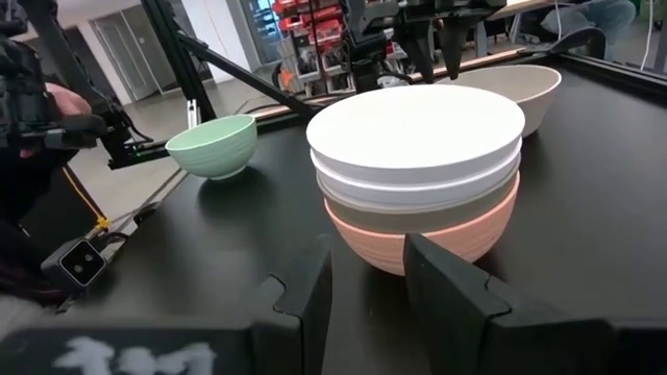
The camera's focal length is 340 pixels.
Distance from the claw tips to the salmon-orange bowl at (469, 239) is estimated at 118 mm.
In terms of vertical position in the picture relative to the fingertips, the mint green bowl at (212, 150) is further up.
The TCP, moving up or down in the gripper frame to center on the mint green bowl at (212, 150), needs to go 65 mm down.
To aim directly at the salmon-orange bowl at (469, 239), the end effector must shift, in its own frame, down.
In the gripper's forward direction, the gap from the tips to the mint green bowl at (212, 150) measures 393 mm.
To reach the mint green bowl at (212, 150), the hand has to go left.
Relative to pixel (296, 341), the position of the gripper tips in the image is higher.
